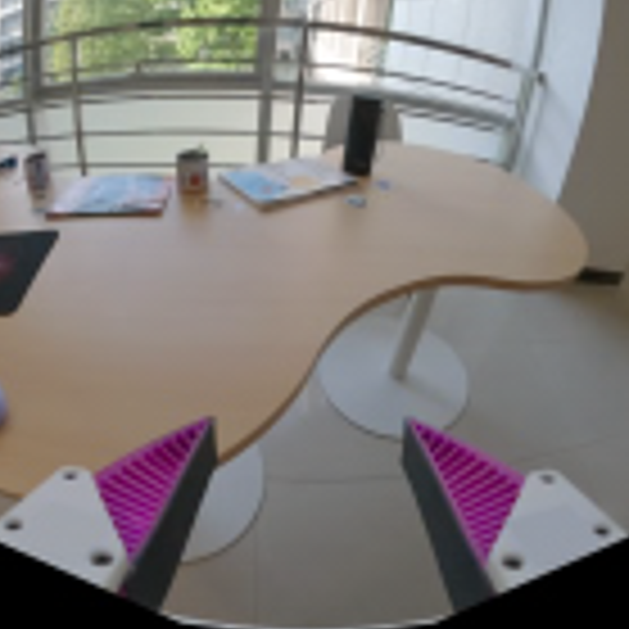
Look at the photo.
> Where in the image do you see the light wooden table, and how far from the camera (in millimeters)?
(187, 296), 563 millimetres
